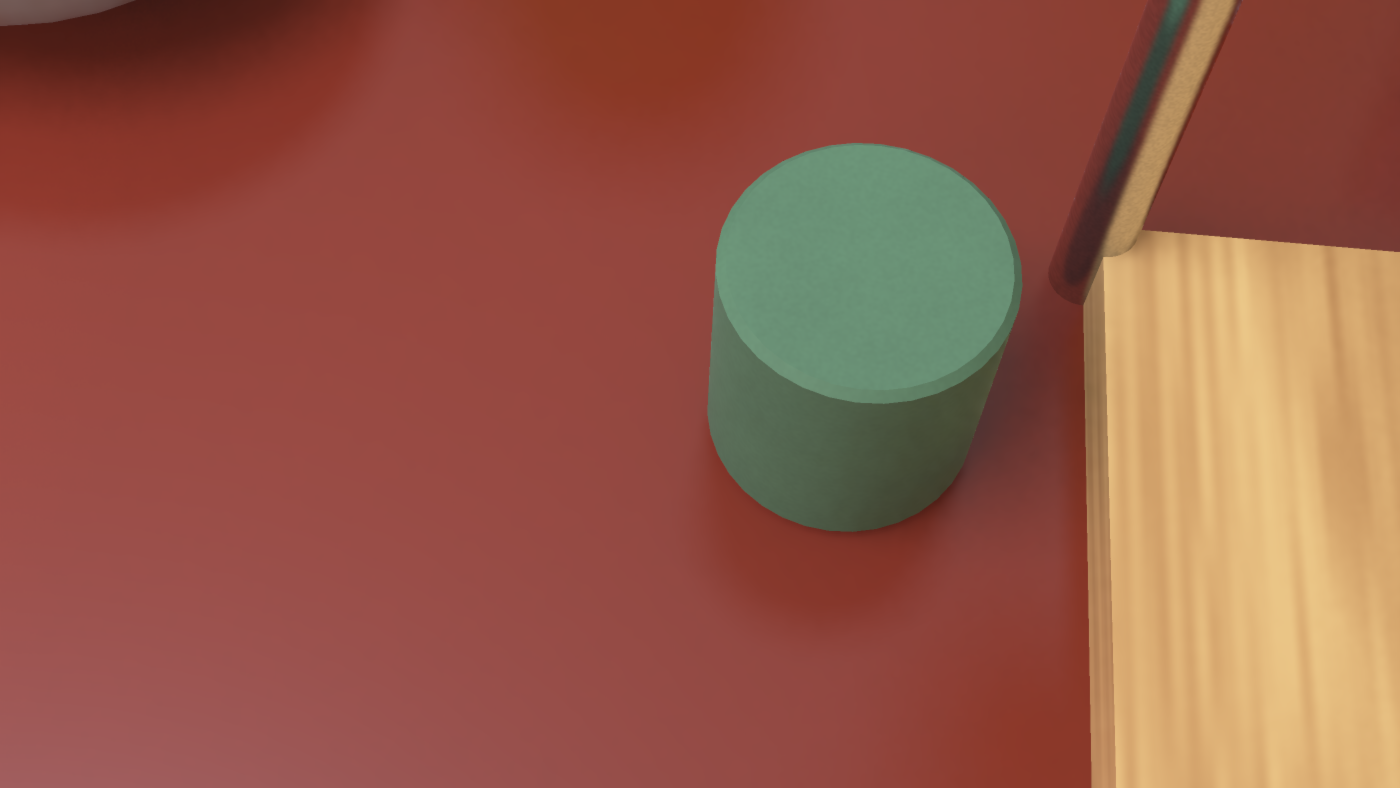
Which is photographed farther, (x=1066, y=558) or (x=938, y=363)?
(x=1066, y=558)

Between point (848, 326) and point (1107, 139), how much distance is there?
0.048 metres

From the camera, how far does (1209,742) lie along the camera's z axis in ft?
0.720

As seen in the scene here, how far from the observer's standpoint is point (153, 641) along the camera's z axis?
0.776 feet

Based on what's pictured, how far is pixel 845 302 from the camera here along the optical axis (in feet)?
0.711

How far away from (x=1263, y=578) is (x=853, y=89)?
103mm

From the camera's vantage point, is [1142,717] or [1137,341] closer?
[1142,717]

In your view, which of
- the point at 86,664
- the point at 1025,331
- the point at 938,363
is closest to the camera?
the point at 938,363

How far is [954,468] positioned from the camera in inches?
9.58

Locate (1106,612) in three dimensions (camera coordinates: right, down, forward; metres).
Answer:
(0.053, 0.029, 0.231)

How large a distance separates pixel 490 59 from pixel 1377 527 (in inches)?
5.97

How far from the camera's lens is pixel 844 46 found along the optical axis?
0.943 ft

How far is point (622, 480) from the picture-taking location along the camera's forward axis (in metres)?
0.250

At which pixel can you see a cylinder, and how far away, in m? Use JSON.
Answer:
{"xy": [856, 333], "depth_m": 0.215}

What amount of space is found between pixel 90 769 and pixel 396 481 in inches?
2.17

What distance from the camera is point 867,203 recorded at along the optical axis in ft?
0.734

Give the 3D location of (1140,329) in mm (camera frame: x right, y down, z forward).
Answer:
(62, -9, 248)

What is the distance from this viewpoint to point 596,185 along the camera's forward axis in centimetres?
27.3
